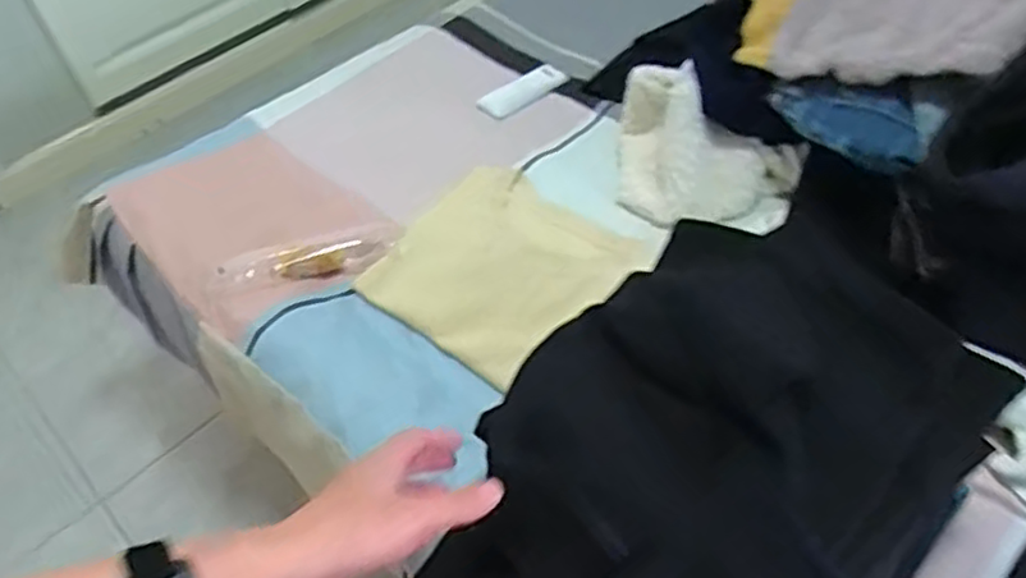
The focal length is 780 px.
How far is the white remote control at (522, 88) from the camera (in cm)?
107.8
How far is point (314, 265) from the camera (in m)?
0.822
